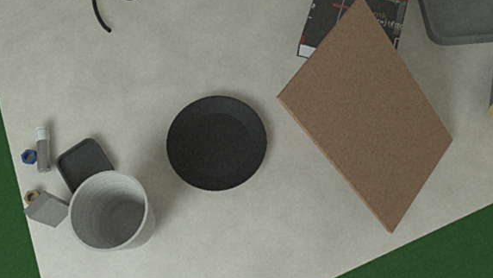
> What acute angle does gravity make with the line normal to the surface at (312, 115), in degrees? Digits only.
42
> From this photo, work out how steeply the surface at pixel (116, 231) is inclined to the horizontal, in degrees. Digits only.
1
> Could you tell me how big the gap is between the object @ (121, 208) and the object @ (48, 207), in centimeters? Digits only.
4.3
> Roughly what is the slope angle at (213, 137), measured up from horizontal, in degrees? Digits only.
0
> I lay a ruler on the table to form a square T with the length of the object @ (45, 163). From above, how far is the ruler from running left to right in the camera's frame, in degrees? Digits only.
9
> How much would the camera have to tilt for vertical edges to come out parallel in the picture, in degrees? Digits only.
70
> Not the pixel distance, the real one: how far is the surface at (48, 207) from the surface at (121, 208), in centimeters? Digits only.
9.4
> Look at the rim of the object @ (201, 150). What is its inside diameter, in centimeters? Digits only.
13.9
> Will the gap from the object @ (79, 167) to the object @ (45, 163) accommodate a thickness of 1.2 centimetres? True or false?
false
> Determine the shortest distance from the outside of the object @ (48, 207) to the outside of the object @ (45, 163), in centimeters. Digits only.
5.3
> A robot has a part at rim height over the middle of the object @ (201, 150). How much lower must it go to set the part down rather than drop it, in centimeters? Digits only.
1.1
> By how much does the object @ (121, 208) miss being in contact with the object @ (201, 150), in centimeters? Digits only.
5.4
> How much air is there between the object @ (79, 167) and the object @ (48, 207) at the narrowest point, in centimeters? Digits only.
1.3
